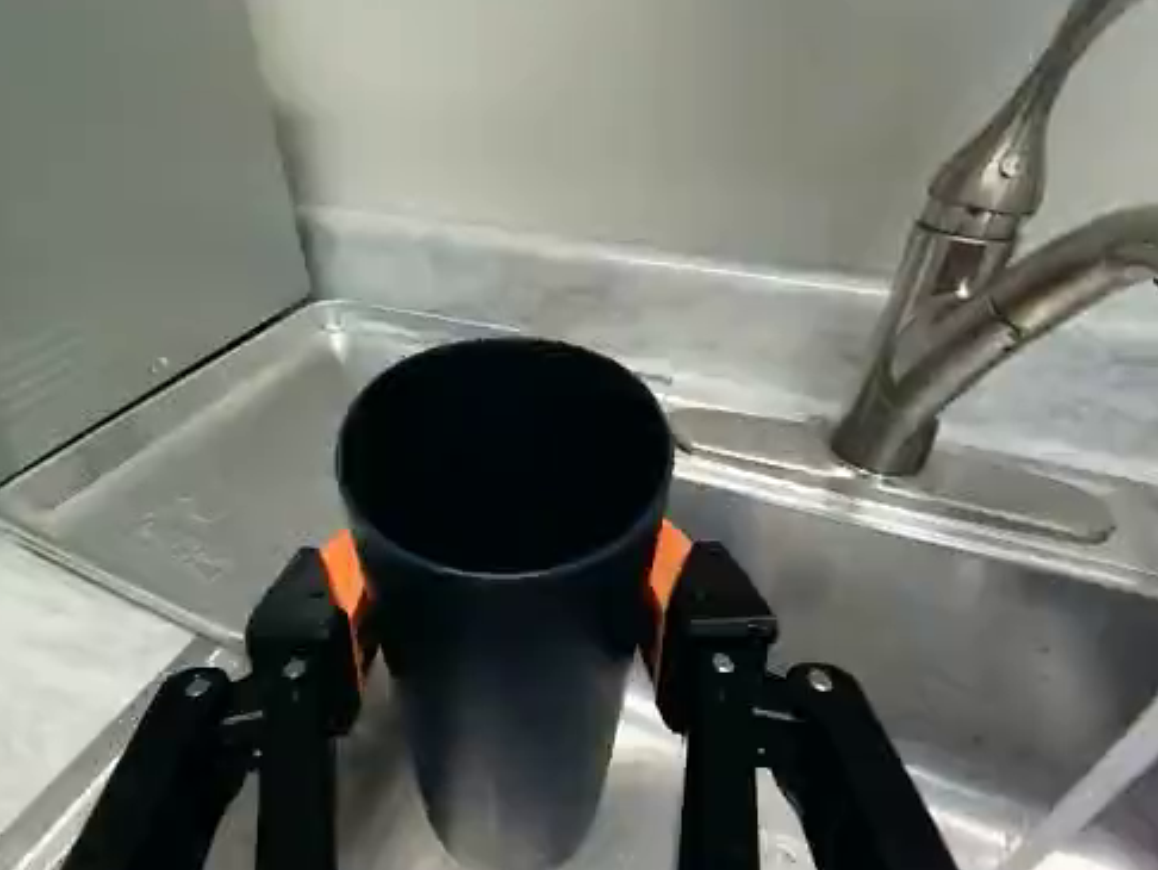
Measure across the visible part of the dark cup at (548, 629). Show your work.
Real size ≈ 15.4 cm
Opposite edges: (474, 340), (595, 809)
Size in the image = √((595 - 474)² + (809 - 340)²) = 484 px
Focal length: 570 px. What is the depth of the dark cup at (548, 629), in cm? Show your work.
Depth = focal length × real size / size in the image = 570 × 15.4 / 484 = 18.1 cm
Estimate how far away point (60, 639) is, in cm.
29.3
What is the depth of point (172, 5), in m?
0.361
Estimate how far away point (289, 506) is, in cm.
37.3
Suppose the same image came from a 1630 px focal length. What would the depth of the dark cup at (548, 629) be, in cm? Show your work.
Depth = focal length × real size / size in the image = 1630 × 15.4 / 484 = 51.9 cm
